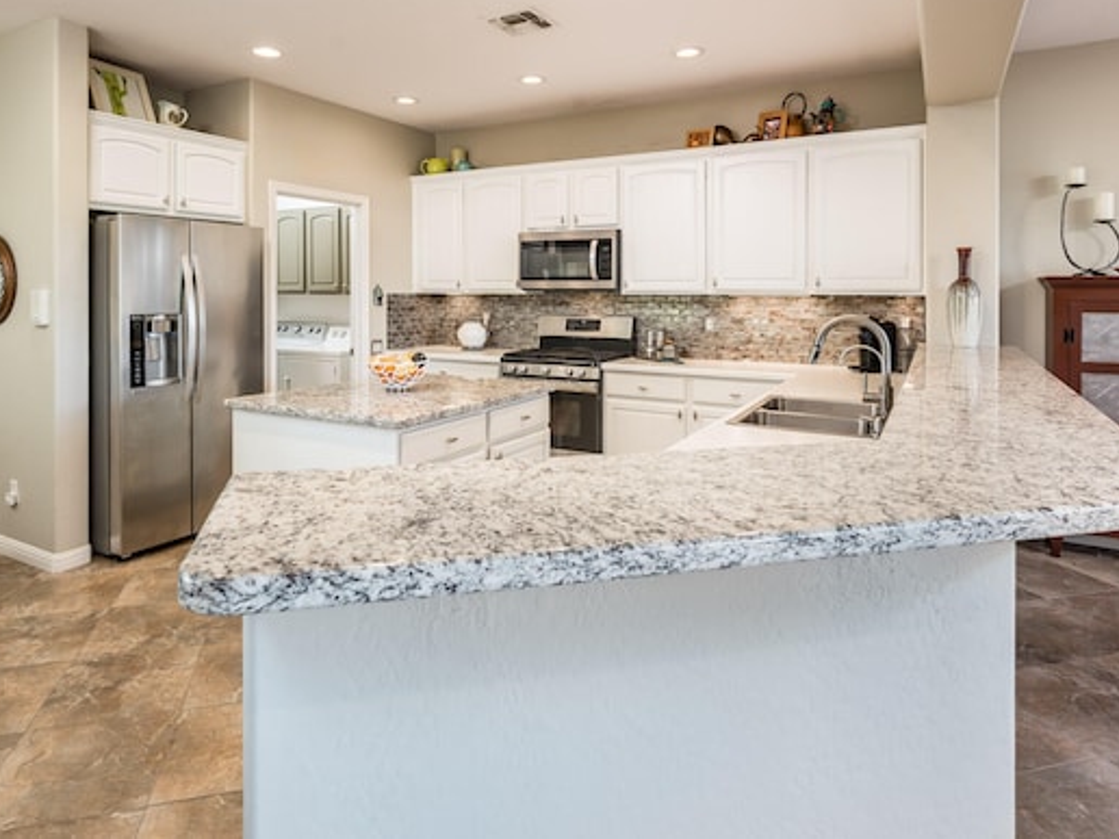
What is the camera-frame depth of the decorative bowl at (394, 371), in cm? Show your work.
Edges: (369, 370), (426, 370)
Real size parallel to the image plane ≈ 24.5 cm
Apparent size = 426 - 369 = 57 px
Focal length ≈ 780 px
Depth = focal length * real size / apparent size = 780 * 24.5 / 57 = 335.3 cm
